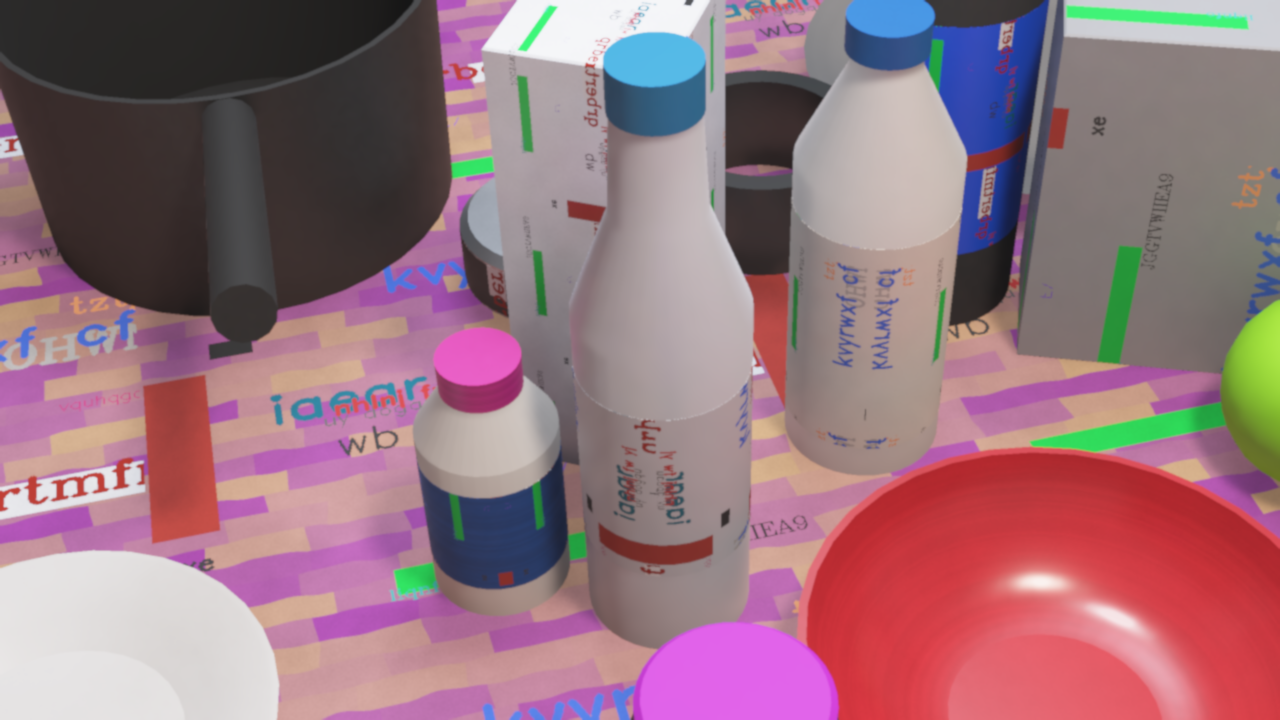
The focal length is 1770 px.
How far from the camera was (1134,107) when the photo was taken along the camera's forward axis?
26.25 inches

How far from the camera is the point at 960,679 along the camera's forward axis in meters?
0.624

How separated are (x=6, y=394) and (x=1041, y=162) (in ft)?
1.462

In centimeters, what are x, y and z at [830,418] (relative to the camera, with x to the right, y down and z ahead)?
(7.4, 2.3, 69.1)

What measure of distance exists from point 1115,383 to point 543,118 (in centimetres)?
28.5

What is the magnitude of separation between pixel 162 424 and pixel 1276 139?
1.506 feet

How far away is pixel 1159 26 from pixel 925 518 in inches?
7.93

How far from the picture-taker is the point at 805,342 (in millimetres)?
677

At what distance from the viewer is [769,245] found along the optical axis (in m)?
0.791

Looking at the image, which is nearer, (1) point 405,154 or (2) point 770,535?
(2) point 770,535

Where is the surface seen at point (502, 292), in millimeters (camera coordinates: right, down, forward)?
(-60, -29, 770)

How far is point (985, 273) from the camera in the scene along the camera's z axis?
76.0cm

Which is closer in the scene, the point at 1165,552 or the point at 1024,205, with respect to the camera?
the point at 1165,552

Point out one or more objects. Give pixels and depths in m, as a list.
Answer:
- bottle (873,250): 0.631 m

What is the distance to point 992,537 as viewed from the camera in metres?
0.653

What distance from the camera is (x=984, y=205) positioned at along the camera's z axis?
2.403 ft

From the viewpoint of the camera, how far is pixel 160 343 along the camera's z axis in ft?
2.558

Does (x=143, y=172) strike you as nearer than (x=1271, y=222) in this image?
No
